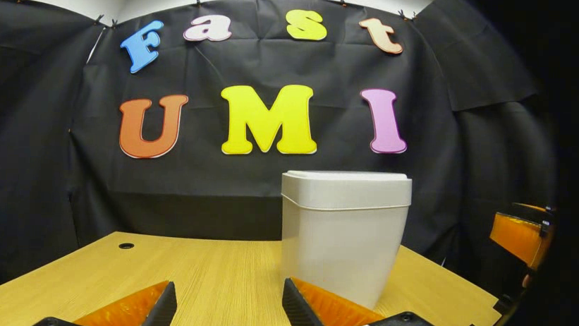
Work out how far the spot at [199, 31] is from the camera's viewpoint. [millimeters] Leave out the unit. 791
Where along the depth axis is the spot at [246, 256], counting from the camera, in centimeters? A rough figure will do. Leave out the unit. 58
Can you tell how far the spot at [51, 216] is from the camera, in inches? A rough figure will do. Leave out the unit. 19
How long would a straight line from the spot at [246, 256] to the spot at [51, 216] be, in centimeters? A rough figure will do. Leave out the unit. 79
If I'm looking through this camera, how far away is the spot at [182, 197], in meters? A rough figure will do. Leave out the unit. 0.70
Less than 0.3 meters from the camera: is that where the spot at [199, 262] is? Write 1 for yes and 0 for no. 0
